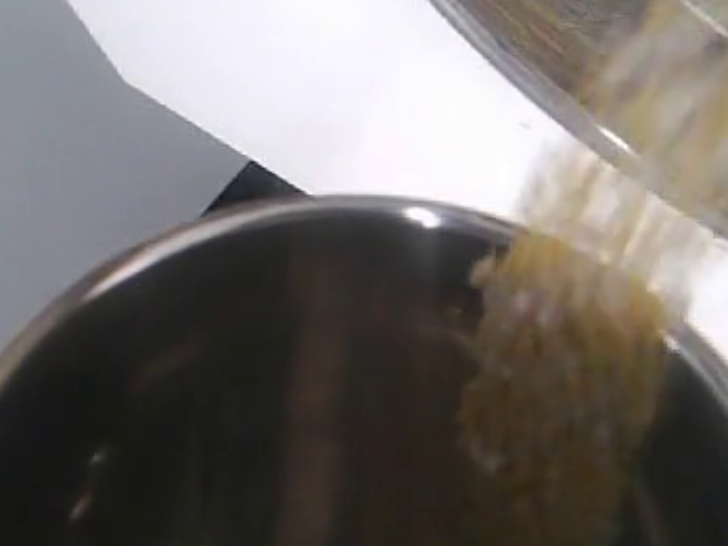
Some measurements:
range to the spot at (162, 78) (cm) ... 62.4
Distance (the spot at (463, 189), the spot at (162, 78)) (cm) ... 26.7
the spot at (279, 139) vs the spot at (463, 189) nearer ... spot at (463, 189)
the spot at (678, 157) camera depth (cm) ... 21.5
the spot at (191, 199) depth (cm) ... 103.2
